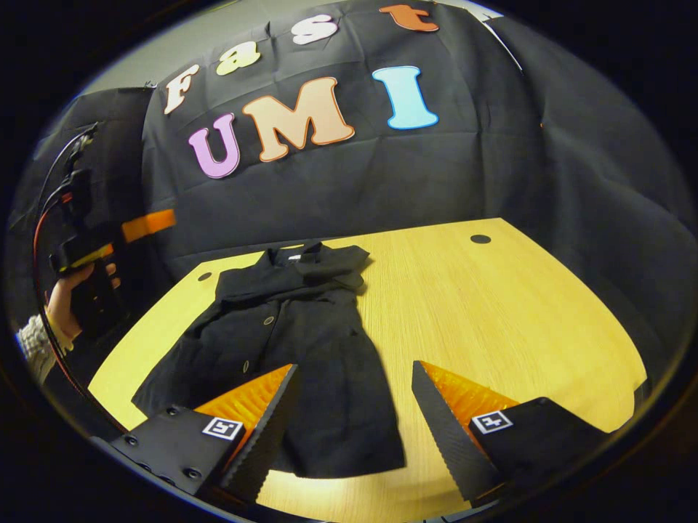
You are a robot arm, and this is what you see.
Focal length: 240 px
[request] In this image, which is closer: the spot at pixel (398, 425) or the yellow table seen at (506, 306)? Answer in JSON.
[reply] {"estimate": "spot at pixel (398, 425)"}
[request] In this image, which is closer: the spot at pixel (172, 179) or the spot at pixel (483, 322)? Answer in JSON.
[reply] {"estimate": "spot at pixel (483, 322)"}
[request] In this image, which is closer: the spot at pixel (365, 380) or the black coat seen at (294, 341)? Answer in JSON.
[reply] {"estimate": "spot at pixel (365, 380)"}
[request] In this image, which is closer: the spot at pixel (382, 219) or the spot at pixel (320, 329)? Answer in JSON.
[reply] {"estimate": "spot at pixel (320, 329)"}
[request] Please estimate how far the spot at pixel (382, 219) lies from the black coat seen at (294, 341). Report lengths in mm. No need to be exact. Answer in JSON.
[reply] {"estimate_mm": 597}
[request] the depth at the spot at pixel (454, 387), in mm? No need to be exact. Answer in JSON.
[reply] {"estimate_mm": 97}
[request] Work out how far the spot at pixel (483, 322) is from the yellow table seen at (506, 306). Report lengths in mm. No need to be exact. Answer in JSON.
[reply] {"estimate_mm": 60}
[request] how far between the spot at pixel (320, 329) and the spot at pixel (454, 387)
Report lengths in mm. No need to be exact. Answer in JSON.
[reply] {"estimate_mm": 257}
